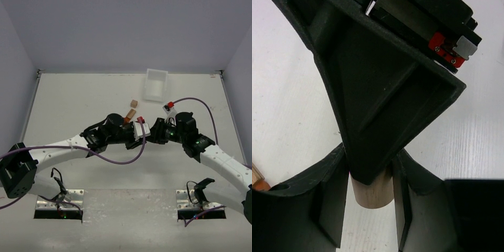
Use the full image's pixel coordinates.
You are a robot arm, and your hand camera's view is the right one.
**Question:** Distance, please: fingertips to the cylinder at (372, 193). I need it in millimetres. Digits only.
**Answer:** 26

